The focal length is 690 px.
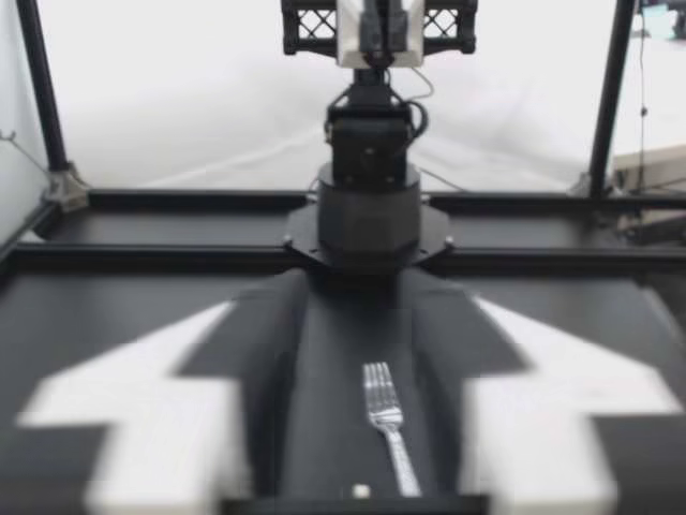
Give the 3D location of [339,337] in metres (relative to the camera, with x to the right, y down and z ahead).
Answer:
(-0.025, 0.082, 0.672)

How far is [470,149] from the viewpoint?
111.4cm

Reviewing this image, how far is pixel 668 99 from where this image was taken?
139.4 cm

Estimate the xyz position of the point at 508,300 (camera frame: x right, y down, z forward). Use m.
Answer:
(0.155, 0.051, 0.736)

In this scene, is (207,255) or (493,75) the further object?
(493,75)

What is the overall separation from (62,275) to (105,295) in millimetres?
79

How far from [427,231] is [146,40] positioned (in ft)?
1.679

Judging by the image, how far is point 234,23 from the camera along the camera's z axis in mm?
1001

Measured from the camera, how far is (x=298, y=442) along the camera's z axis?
538 millimetres

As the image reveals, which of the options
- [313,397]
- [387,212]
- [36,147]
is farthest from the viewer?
[36,147]

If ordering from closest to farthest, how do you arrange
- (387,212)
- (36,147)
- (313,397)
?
(313,397) → (387,212) → (36,147)

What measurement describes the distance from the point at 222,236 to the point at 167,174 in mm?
275

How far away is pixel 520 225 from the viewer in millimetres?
913

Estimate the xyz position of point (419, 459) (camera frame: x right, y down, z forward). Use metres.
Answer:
(0.042, 0.158, 0.524)

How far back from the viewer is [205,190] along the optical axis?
0.978 metres

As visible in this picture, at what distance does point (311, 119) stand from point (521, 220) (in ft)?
1.232

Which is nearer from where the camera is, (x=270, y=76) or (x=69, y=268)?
(x=69, y=268)

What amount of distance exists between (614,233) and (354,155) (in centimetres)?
39.2

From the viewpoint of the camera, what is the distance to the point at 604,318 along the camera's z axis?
0.708 meters

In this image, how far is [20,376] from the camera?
617 mm

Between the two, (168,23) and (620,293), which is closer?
(620,293)

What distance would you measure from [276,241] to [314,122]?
0.970 ft

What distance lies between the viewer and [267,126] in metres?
1.082
